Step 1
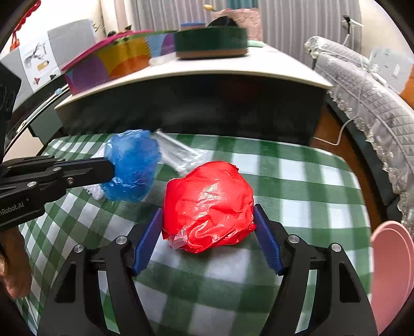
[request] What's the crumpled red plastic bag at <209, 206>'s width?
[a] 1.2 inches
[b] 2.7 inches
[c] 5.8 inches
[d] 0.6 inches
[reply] b
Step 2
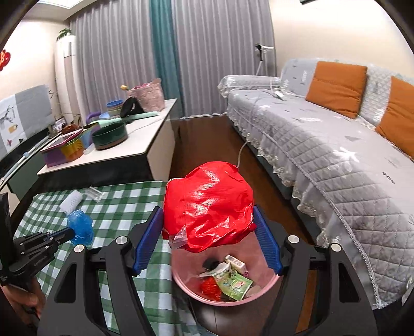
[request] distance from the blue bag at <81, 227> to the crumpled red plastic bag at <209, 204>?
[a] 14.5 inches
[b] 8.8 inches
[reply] b
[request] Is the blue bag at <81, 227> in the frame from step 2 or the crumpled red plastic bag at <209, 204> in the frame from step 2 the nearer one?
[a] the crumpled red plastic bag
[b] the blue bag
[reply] a
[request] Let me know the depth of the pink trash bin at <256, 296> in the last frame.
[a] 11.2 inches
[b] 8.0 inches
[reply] b
